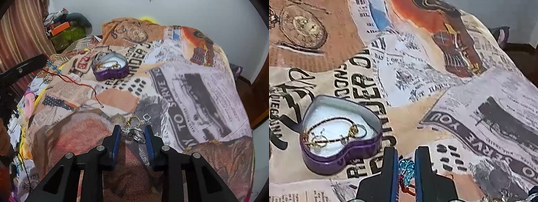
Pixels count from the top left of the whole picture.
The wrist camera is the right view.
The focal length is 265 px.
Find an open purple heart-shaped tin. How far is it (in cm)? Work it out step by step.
Position in the image: (341, 139)
Opposite edges: (299, 131), (381, 144)
Span in pixels = sqrt((381 - 299)^2 + (144 - 131)^2) = 83 px
True span: about 9.9 cm
Depth = focal length * true span / span in pixels = 265 * 9.9 / 83 = 31.6 cm
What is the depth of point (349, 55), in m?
0.59
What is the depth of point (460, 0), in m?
1.71
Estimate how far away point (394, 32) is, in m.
0.59
